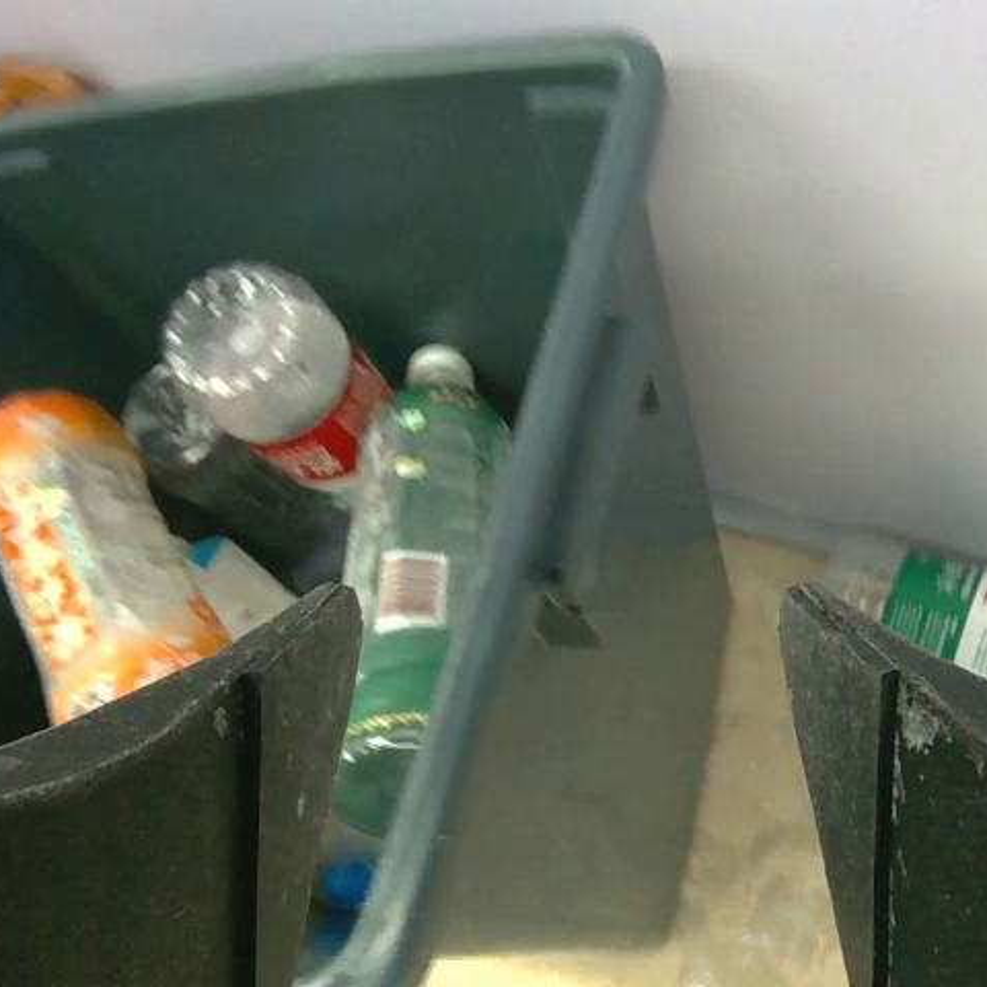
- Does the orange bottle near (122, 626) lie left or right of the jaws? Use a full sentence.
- To reach the orange bottle near (122, 626), the hand has to go left.
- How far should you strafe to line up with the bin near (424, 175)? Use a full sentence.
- The left-right offset of the bin near (424, 175) with respect to the end effector is 0.05 meters to the left.
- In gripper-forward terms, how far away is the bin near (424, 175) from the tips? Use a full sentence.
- Depth-wise, along the approach, the bin near (424, 175) lies in front of the fingers by 0.21 meters.
